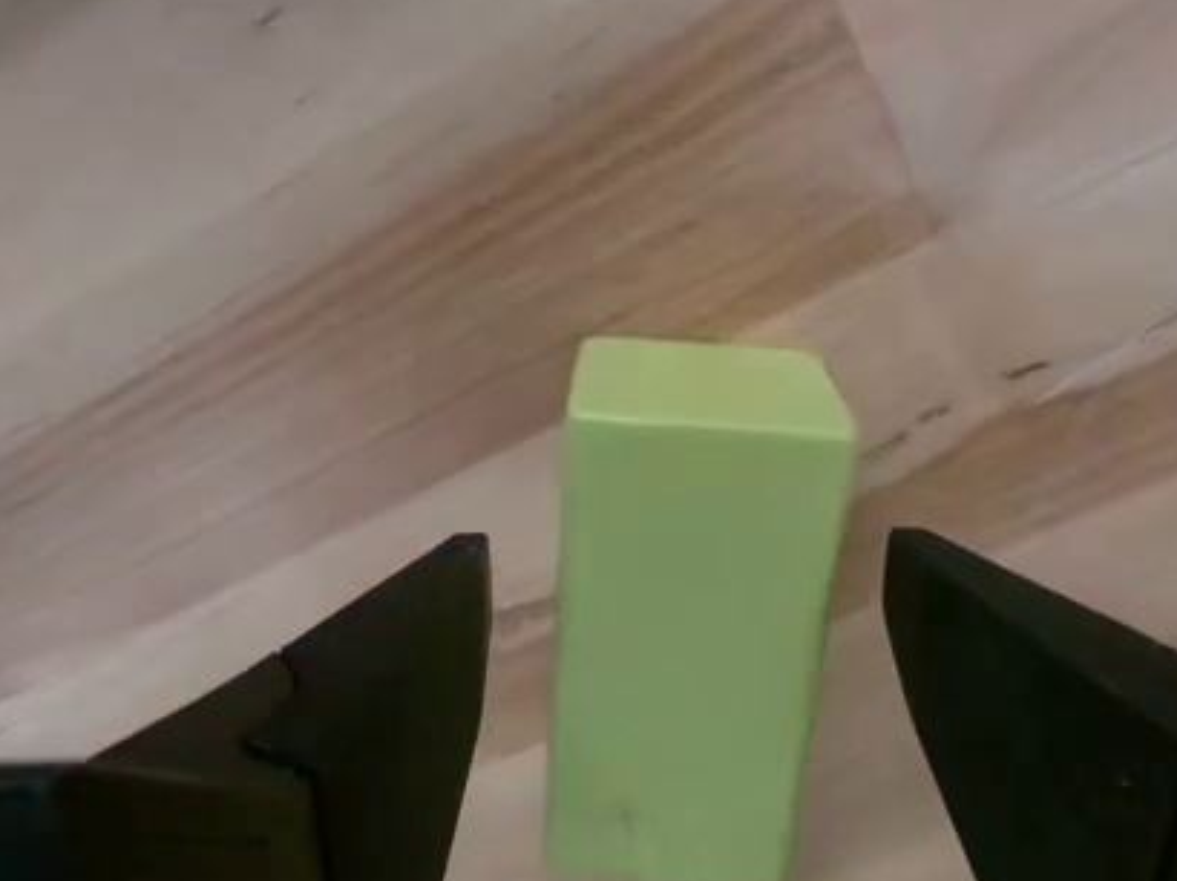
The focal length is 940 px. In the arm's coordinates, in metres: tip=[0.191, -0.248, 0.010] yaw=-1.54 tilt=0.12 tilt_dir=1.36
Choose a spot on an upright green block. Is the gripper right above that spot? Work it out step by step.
Upright green block: pixel (700, 611)
Where the gripper would land: (701, 567)
Error right in the picture ≈ 0.000 m
Error up in the picture ≈ 0.000 m
Picture right, in the arm's axes = (cos(yaw), sin(yaw)) = (cos(-1.54), sin(-1.54)) = (0.031, -1.000)
Picture up, in the arm's axes = (-sin(yaw), cos(yaw)) = (1.000, 0.031)
Move = error right · picture right + error up · picture up = 0.000 · (0.031, -1.000) + 0.000 · (1.000, 0.031) = (0.000, 0.000) m
Goal = tip + move = (0.191, -0.248) + (0.000, 0.000) = (0.191, -0.248) m
Distance to move = √(0.000² + 0.000²) = 0.000 m
Lined up (within 0.02 m)? 0.000 < 0.02, so yes
